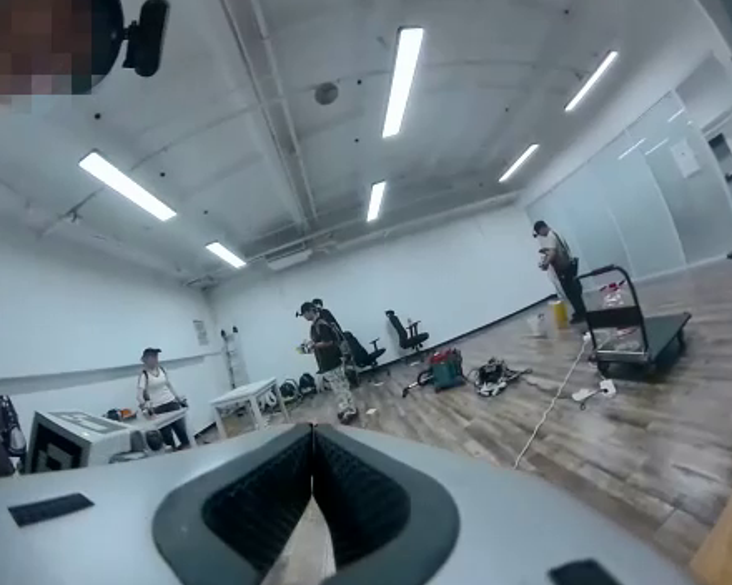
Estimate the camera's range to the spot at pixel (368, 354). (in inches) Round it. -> 196 in.
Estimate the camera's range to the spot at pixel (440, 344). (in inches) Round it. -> 214 in.
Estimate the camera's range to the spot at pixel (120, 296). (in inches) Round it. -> 104 in.
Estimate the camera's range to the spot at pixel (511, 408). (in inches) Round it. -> 77 in.
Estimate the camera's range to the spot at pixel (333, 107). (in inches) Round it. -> 107 in.
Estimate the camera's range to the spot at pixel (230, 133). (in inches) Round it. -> 89 in.
